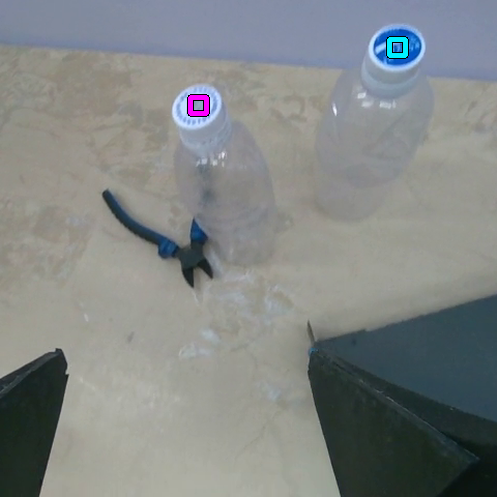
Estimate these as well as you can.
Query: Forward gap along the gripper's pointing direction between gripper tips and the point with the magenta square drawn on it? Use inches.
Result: Roughly 6.1 in
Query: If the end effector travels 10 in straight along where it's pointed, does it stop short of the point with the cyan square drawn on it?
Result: No
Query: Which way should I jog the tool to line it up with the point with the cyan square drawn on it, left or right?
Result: Right
